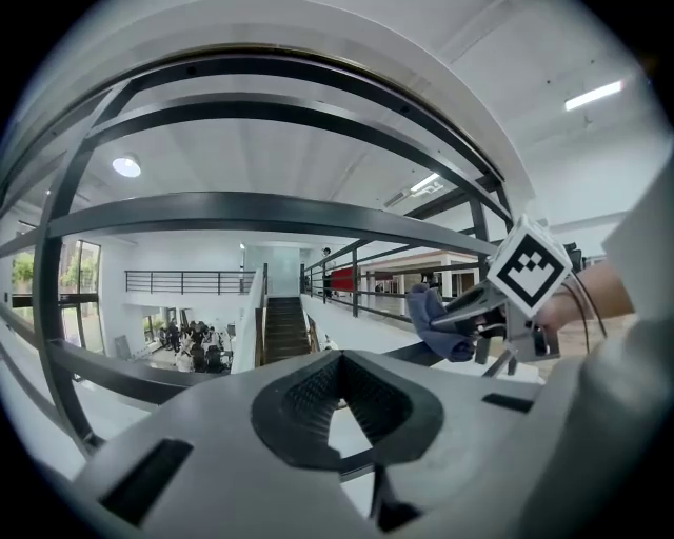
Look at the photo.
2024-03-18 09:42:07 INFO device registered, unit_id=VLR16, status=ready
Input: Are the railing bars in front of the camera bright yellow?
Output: No, the railing bars are dark grey or black, not yellow.
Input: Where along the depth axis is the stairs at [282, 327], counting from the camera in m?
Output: 4.71 metres
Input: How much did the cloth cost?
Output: The photo can't show what the cloth cost, so I can't tell.
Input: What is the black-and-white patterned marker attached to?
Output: The marker is on the hand-held gripper at the right.
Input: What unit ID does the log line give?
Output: The log line gives the unit ID as VLR16.
